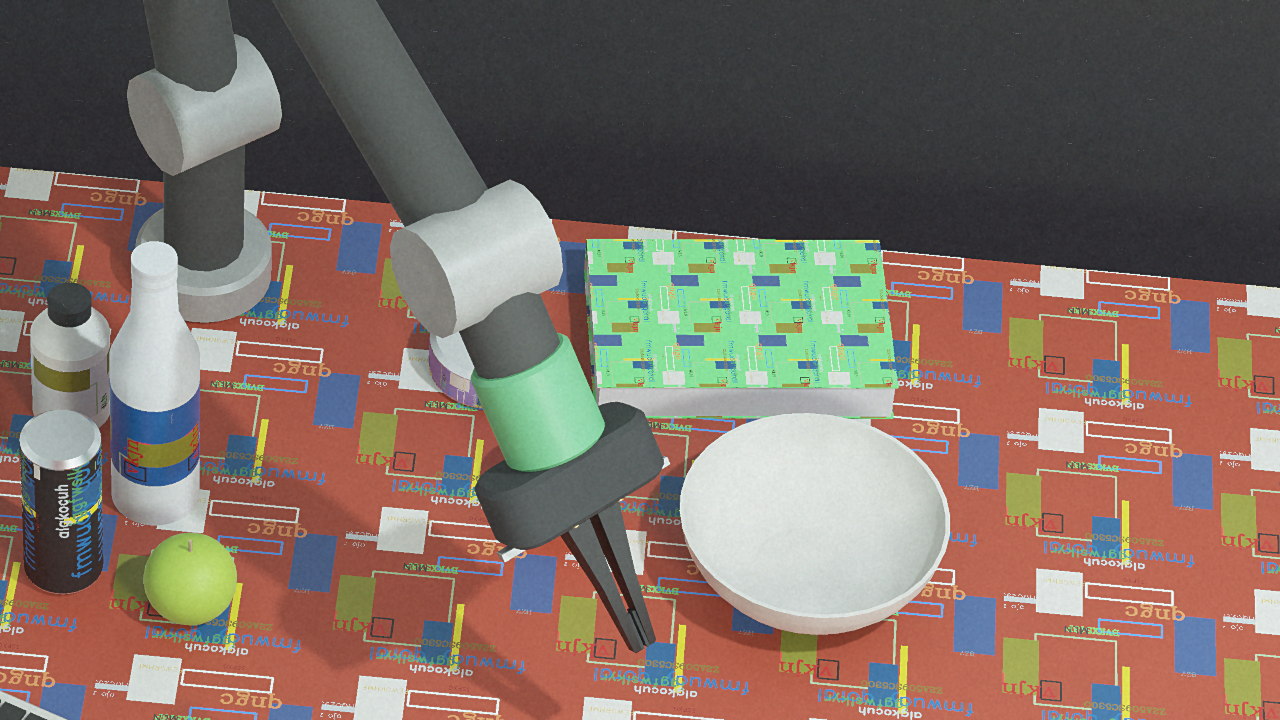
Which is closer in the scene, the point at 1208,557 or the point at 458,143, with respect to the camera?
the point at 458,143

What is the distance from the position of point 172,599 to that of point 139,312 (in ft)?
0.635

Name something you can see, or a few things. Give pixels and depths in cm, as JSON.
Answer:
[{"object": "can", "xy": [61, 501], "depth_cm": 323.2}]

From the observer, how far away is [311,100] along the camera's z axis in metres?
3.777

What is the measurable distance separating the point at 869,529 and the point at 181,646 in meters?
0.480

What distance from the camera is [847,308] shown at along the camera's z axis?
11.455ft

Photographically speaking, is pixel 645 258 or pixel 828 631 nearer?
pixel 828 631

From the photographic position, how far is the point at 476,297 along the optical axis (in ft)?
9.878

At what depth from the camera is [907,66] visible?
3710 mm

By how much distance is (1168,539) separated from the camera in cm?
340.7

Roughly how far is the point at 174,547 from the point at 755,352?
452mm

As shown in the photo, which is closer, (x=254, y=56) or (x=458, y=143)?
(x=458, y=143)

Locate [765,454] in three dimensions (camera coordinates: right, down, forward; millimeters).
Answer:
(86, 65, 3387)

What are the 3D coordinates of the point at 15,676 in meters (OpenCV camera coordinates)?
(-0.413, 0.209, 3.255)

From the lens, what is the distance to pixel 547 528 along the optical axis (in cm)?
307.1

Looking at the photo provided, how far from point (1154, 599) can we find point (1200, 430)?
0.541 feet

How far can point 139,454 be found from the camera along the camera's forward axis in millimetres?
3302

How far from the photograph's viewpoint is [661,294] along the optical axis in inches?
137.34
